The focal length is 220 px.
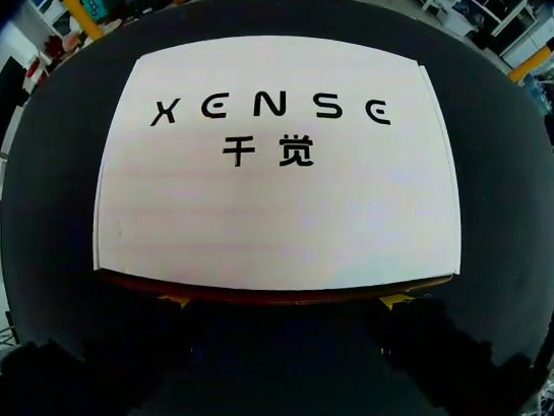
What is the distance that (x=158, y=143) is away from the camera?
0.083 metres

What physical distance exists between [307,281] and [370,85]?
3.70 inches

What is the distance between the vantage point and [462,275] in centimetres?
12.1

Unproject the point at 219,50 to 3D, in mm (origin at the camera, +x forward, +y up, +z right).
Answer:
(89, 84, -32)

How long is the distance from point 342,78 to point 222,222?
8.5 cm

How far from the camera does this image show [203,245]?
77 millimetres

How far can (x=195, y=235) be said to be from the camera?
7.7 centimetres

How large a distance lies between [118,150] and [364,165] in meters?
0.116

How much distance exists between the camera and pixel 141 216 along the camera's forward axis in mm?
79

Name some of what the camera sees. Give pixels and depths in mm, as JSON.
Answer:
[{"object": "box", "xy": [274, 174], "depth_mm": 80}]

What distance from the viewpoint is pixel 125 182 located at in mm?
81

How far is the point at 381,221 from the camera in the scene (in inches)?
3.04

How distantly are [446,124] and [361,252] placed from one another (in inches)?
6.38

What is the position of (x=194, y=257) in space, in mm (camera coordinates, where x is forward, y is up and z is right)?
(76, -19, -32)

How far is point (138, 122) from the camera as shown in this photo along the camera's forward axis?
0.085 meters
